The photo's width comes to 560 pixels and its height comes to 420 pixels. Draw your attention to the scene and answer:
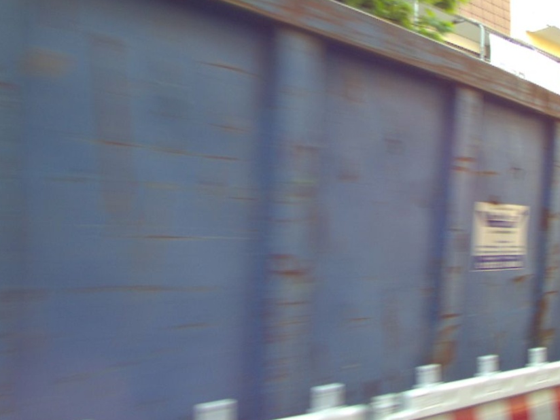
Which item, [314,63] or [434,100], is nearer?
[314,63]

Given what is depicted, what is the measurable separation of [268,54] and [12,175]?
794 mm

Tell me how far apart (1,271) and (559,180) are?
2.95m

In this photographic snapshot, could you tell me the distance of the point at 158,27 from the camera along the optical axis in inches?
63.2

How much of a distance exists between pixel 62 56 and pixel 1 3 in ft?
0.55

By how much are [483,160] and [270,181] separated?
1426mm

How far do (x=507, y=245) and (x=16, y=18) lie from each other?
7.99 feet

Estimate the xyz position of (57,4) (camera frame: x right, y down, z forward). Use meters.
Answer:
(-0.44, -0.39, 1.38)

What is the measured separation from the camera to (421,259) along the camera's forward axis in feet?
8.87

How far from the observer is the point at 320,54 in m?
1.92

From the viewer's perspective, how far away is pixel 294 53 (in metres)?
1.92

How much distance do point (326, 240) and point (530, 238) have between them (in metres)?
1.55

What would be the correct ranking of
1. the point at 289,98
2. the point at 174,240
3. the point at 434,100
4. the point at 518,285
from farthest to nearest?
the point at 518,285 → the point at 434,100 → the point at 289,98 → the point at 174,240

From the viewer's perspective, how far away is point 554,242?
3.47m

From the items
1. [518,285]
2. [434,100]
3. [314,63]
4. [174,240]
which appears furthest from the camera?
[518,285]

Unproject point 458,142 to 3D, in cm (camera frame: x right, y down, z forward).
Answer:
(73, -26, 278)

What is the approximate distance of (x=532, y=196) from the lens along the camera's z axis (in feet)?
11.0

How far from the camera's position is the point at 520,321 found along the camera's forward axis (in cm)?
332

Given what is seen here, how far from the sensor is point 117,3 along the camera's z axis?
1.51 metres

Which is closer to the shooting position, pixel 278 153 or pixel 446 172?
pixel 278 153

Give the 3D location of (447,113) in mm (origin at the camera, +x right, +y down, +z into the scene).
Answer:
(677, -371, 2762)

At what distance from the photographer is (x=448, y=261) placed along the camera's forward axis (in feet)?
9.08
